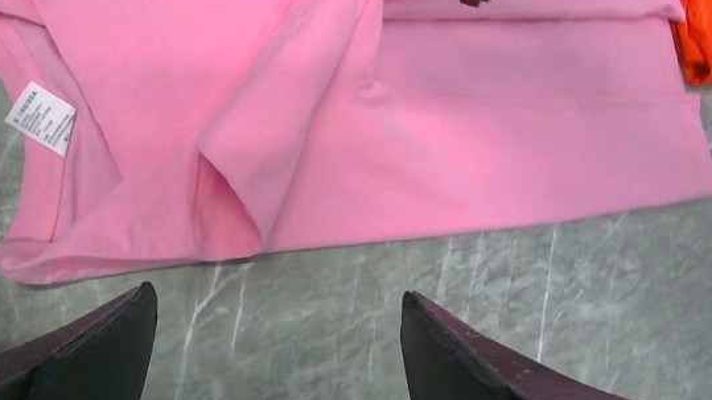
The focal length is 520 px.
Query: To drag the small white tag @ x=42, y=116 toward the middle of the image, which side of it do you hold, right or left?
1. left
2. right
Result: 2
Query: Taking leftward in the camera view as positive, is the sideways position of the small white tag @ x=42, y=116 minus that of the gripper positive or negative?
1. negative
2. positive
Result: 2
